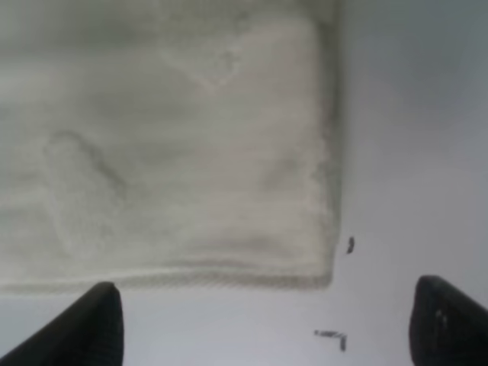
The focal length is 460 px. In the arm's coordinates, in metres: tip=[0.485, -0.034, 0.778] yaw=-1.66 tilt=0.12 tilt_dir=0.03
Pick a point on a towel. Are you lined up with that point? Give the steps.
Towel: pixel (191, 152)
Going straight down, the gripper lands at: (259, 244)
Offset right in the picture ≈ -0.022 m
Offset up in the picture ≈ 0.032 m
Picture right, in the arm's axes = (cos(yaw), sin(yaw)) = (cos(-1.66), sin(-1.66)) = (-0.089, -0.996)
Picture up, in the arm's axes = (-sin(yaw), cos(yaw)) = (0.996, -0.089)
Move = offset right × picture right + offset up × picture up = -0.022 × (-0.089, -0.996) + 0.032 × (0.996, -0.089) = (0.034, 0.019) m
Target = tip + move = (0.485, -0.034) + (0.034, 0.019) = (0.519, -0.015) m
Length of the move = √(0.034² + 0.019²) = 0.039 m
Lined up (within 0.02 m)? 0.039 ≥ 0.02, so no
